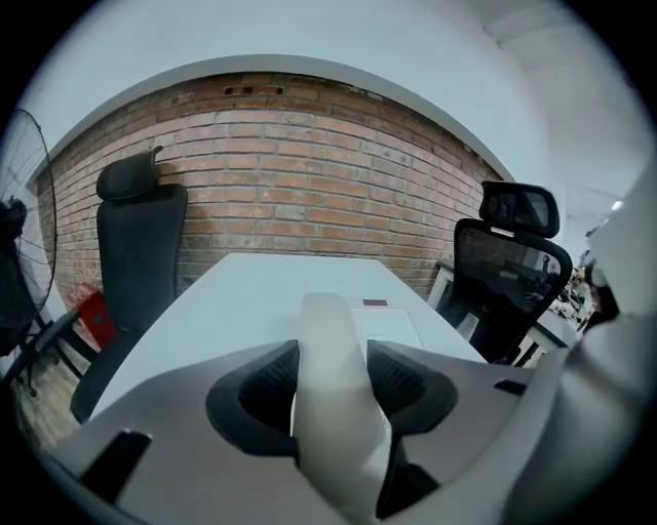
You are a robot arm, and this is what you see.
In camera coordinates, the point at (376, 376) has a depth of 9.6 cm.
The depth of the point at (235, 229) is 52.4 cm.
In this image, the depth of the point at (363, 213) is roughly 61.7 cm.
Judging by eye, the point at (381, 378) is 9.1 cm from the camera.
The segment joining the point at (236, 245) and the point at (381, 378) has a length of 62.6 cm.
From the viewpoint of this photo, the point at (236, 245) is 54.6 cm away.
The distance between the lens and the point at (349, 230) is 62.9 cm.
